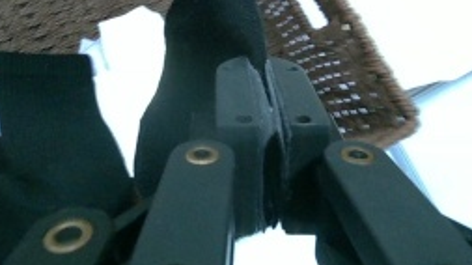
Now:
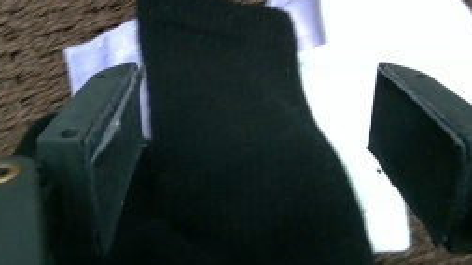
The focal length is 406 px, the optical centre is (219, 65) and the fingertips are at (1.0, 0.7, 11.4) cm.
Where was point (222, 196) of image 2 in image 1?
[47, 161]
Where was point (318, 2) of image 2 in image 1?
[102, 48]
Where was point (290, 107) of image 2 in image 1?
[86, 109]
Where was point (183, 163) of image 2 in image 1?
[25, 147]
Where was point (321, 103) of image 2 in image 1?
[109, 104]
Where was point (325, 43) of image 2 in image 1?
[109, 70]
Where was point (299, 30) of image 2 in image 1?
[95, 63]
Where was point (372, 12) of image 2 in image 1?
[135, 49]
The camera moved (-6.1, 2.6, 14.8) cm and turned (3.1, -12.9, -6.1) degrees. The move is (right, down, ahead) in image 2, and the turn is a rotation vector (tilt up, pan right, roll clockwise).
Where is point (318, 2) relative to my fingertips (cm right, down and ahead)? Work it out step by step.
Same point in image 1: (102, 48)
Lens distortion: small
With the camera's turn undone = (102, 48) rotated by (-3.1, 12.9, 6.1) degrees = (198, 63)
Parallax in x = 198 - 318 = -120 px
Pixels from centre = 198 - 219 = -21 px
Depth = (focal length * move right - pixels from centre * move ahead) / parallax = (406 * (-6.1) - (-21) * 14.8) / (-120) = (-2476.6 - (-310.8)) / (-120) = -2165.8 / (-120) = 18.0 cm
Right of the camera = (x - centre x) * depth / focal length = (318 - 219) * 18.0 / 406 = 4.4 cm
Down from the camera = (y - centre y) * depth / focal length = (2 - 65) * 18.0 / 406 = -2.8 cm
Offset = (right, down, depth) - fingertips = (4.4, -2.8, 18.0) - (1.0, 0.7, 11.4) = (3.4, -3.5, 6.6) cm
If I closed now, would that point be between the fingertips? no
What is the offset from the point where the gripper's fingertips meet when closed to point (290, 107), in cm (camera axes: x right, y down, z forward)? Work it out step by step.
Same point in image 1: (86, 109)
Lens distortion: small
With the camera's turn undone = (86, 109) rotated by (-3.1, 12.9, 6.1) degrees = (176, 120)
Parallax in x = 176 - 290 = -114 px
Pixels from centre = 176 - 219 = -43 px
Depth = (focal length * move right - pixels from centre * move ahead) / parallax = (406 * (-6.1) - (-43) * 14.8) / (-114) = (-2476.6 - (-636.4)) / (-114) = -1840.2 / (-114) = 16.1 cm
Right of the camera = (x - centre x) * depth / focal length = (290 - 219) * 16.1 / 406 = 2.8 cm
Down from the camera = (y - centre y) * depth / focal length = (107 - 65) * 16.1 / 406 = 1.7 cm
Offset = (right, down, depth) - fingertips = (2.8, 1.7, 16.1) - (1.0, 0.7, 11.4) = (1.8, 1.0, 4.7) cm
If I closed now, would that point be between the fingertips? no
